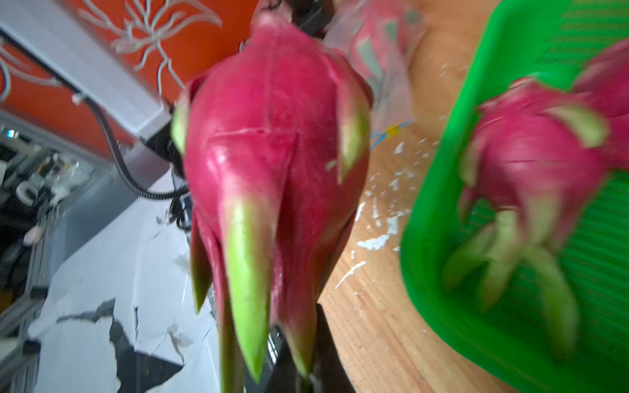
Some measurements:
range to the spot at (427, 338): 9.2in
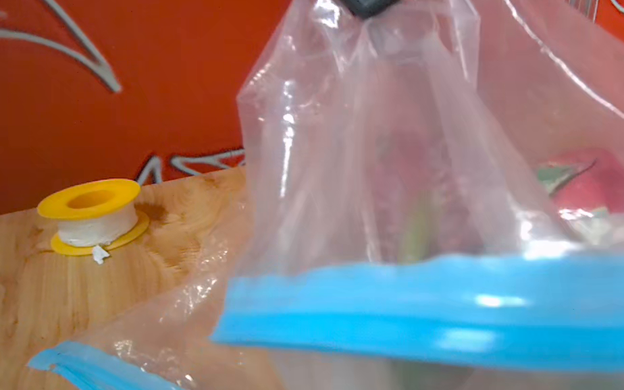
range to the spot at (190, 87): 18.6in
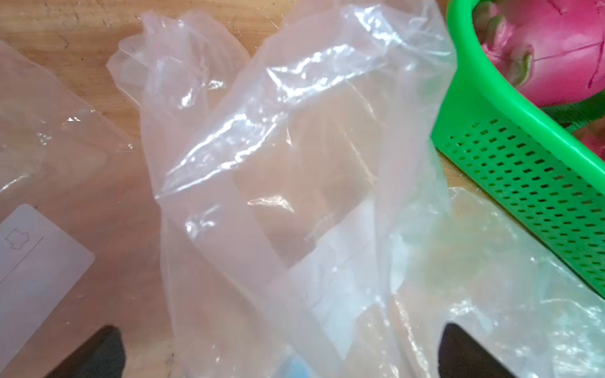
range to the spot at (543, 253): 11.2in
